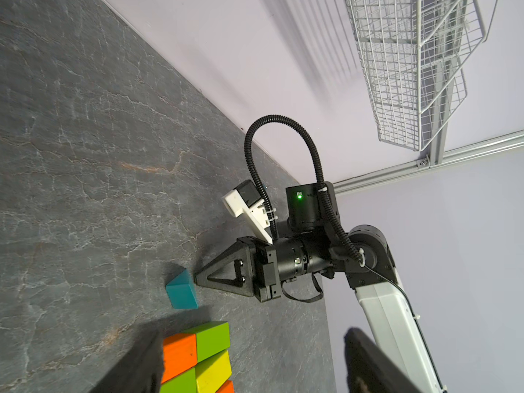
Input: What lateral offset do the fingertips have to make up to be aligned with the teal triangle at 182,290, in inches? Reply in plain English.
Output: Lining my fingers up with the teal triangle at 182,290 takes a sideways move of 3.1 in left.
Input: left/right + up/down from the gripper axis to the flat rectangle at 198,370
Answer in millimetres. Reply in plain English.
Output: In the tool frame, pointing the fingers straight at the flat rectangle at 198,370 calls for a shift of 56 mm left and 191 mm down.
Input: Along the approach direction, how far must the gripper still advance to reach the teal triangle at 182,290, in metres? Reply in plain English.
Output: Counting only the direction the gripper points, the teal triangle at 182,290 is ahead of the jaw tips by 0.155 m.
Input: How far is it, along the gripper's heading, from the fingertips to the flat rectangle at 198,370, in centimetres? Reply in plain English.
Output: The axial distance from the jaws to the flat rectangle at 198,370 is 10.4 cm.
